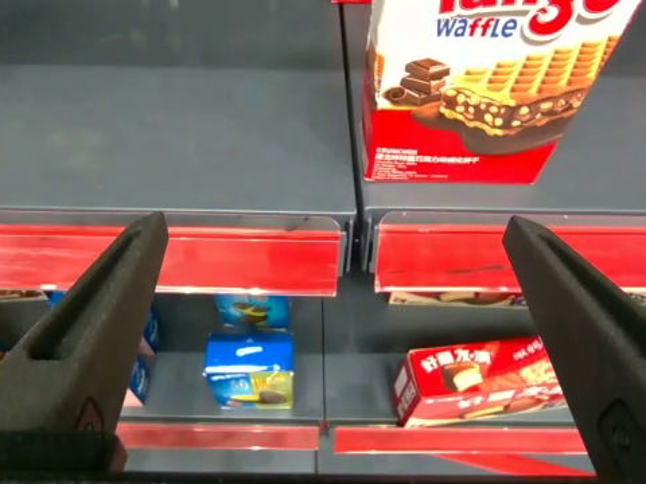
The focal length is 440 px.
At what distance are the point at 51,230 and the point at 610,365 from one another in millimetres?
241

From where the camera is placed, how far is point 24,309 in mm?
613

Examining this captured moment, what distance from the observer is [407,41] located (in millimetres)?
180

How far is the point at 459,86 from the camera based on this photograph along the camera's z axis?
196mm

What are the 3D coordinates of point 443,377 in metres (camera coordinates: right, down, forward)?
(0.130, 0.147, 0.479)

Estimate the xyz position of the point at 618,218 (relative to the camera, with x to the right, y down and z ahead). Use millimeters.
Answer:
(153, -12, 230)

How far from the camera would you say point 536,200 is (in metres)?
0.235

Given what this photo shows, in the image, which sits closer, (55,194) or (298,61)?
(55,194)

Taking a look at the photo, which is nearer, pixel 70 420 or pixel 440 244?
pixel 70 420

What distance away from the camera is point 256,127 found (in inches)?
10.59

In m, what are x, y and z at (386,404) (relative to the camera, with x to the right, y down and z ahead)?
(0.081, 0.207, 0.562)

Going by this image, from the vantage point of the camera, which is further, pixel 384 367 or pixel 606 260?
pixel 384 367

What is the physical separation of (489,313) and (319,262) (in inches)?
19.00

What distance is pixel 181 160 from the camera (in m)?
0.249

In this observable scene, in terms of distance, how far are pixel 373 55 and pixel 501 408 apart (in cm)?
46.3

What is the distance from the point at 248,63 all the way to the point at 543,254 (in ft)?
0.865

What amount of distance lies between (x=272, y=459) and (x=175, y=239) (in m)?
0.493

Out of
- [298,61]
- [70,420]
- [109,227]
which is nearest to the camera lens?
[70,420]

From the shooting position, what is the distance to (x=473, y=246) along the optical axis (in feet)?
0.752

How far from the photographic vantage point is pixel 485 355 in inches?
19.28

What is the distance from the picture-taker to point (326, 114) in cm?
27.8

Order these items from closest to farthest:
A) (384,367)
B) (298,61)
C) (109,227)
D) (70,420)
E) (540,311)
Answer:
1. (70,420)
2. (540,311)
3. (109,227)
4. (298,61)
5. (384,367)

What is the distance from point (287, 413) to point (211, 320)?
0.168 meters
